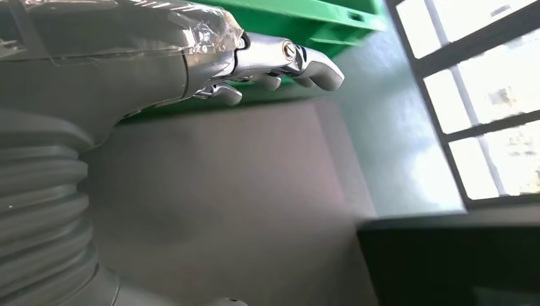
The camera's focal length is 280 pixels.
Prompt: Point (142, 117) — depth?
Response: 163 millimeters

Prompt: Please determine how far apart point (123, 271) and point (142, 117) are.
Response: 85 millimeters

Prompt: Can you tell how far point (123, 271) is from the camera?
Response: 137 millimeters

